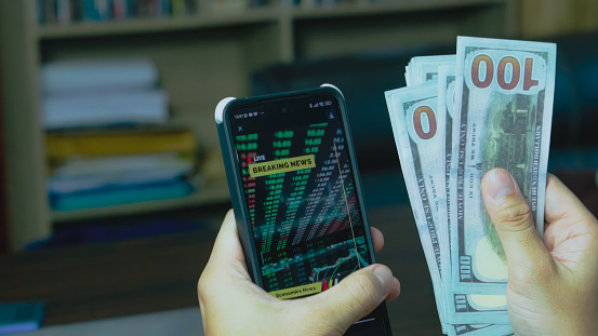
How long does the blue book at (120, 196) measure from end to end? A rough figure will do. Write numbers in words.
twenty-five centimetres
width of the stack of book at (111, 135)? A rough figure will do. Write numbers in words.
thirty centimetres
